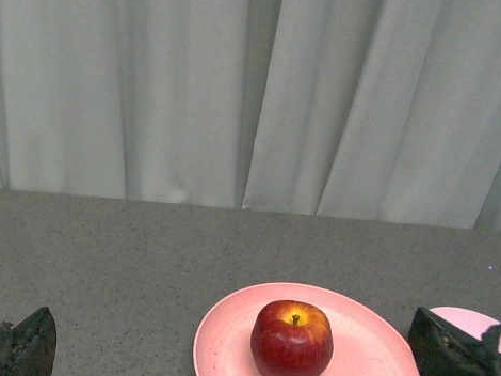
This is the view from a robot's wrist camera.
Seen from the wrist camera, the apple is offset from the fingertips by 8.2 centimeters to the right.
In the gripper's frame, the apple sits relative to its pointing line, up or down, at 20.0 centimeters down.
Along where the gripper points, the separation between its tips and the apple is 20.1 centimeters.
